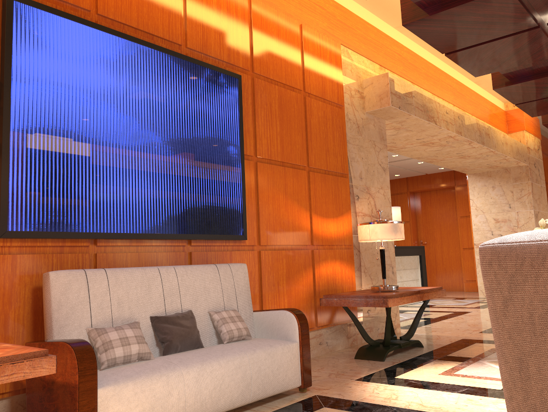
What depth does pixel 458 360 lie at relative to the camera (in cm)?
462

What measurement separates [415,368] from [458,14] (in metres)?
3.39

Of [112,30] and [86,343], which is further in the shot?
[112,30]

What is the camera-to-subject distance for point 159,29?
3.98 m

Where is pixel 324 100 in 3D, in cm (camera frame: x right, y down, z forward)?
(56, -117, 571)

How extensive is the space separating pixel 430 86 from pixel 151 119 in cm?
562

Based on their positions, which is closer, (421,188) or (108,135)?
(108,135)

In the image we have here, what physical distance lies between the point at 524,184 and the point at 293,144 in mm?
7707

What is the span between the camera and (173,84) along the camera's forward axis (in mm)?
3967

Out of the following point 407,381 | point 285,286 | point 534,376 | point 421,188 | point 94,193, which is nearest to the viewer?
point 534,376

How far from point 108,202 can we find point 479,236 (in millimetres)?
9840

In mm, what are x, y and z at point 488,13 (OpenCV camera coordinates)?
(2125, -1907, 5067)

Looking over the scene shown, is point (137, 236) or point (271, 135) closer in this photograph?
point (137, 236)

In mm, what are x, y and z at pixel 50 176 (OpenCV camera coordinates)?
(-1353, -180, 3153)

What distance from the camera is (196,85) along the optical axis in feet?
13.6

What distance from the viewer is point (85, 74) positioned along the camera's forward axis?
3.40m

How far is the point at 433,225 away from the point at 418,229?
1.50 ft

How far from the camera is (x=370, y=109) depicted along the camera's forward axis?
6390 millimetres

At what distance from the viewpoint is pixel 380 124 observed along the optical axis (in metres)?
6.70

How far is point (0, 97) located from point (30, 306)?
3.99 ft

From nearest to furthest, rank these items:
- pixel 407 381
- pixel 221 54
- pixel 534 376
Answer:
1. pixel 534 376
2. pixel 407 381
3. pixel 221 54

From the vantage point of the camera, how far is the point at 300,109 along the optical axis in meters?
5.31

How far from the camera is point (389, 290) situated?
5129mm
